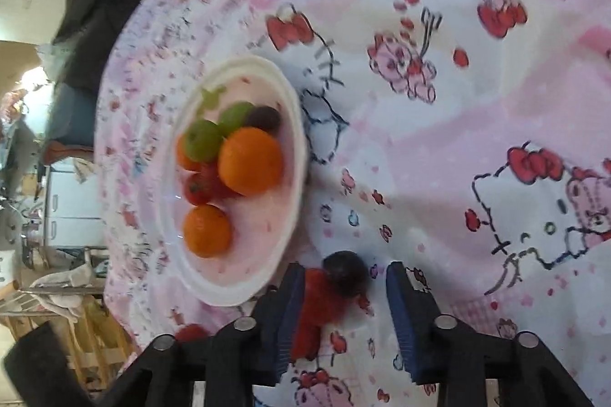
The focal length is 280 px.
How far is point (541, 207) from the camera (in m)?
0.089
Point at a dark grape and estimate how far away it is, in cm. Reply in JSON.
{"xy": [347, 271], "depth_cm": 13.8}
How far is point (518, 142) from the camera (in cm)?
10.1
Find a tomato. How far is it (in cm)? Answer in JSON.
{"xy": [198, 191], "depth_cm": 20.4}
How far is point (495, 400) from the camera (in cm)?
8.7
